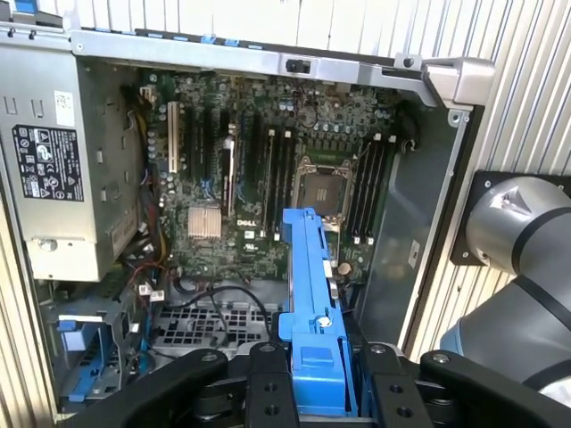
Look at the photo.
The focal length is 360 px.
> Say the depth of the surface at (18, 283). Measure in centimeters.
34.5
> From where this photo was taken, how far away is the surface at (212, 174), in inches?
18.4
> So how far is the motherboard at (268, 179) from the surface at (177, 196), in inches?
4.9
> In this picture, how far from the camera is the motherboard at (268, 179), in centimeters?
47.0
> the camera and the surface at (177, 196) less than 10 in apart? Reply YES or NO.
NO
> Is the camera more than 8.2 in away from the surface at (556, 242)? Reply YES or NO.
YES
